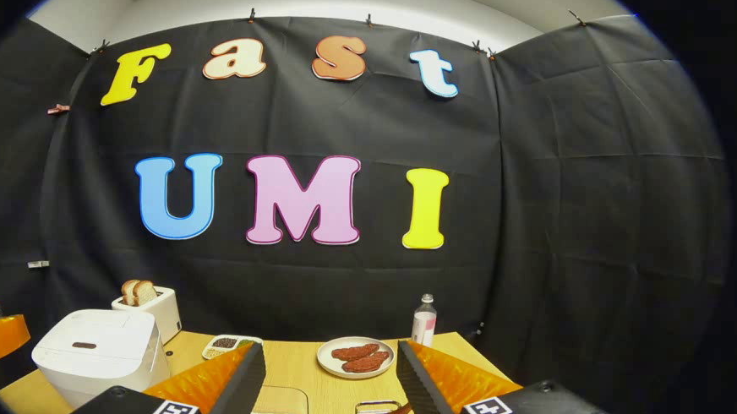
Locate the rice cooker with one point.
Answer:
[96, 350]

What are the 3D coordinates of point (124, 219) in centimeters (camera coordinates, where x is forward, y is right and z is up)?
(62.3, -79.1, -2.7)

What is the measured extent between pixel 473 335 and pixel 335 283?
651 millimetres

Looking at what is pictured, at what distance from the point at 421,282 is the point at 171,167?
953mm

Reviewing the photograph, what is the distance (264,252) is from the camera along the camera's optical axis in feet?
2.551

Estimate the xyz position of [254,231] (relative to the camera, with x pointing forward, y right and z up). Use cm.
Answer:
(77.3, -34.5, -8.4)

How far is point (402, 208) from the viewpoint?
898 mm

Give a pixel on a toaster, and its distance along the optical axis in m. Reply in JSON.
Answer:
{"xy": [151, 308], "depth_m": 0.485}

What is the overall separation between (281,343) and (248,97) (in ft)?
2.949

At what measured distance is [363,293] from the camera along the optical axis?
0.844 meters

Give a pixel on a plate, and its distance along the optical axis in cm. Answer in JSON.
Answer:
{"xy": [356, 356], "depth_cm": 59.5}

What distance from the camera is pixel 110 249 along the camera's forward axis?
22.83 inches

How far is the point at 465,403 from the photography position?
0.069 m

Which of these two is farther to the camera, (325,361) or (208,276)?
(208,276)

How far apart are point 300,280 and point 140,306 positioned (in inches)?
19.38

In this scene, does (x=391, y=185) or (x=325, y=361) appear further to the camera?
(x=391, y=185)

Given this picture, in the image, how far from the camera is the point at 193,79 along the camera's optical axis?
28.71 inches

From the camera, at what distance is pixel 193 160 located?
728mm

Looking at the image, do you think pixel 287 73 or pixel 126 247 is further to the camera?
pixel 287 73

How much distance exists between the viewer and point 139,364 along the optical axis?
221 mm
